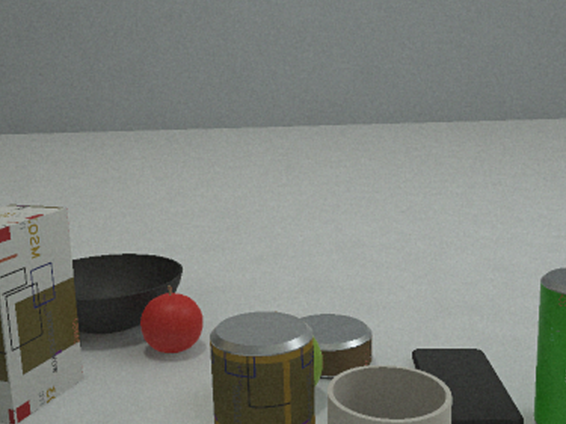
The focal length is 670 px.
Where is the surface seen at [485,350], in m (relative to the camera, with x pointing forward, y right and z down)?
(0.678, 0.202, 0.139)

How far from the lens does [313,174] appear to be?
1846 millimetres

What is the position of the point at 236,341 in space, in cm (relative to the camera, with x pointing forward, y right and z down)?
(40.4, -2.9, 7.9)

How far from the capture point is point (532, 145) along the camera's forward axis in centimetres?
232.1

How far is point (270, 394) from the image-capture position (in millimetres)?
400

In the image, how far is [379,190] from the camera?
5.138 feet

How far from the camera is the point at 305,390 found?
41.4 cm

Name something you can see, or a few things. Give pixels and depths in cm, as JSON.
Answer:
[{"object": "phone", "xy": [471, 388], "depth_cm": 58.3}, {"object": "bowl", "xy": [119, 281], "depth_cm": 84.7}, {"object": "box", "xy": [9, 310], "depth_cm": 53.7}, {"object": "can", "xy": [264, 417], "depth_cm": 40.3}]

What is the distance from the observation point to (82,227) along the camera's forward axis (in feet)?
4.200

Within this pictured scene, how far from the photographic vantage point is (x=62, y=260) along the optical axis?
1.955ft

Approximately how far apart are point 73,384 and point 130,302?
0.109 meters

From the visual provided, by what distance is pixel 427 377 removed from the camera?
408mm
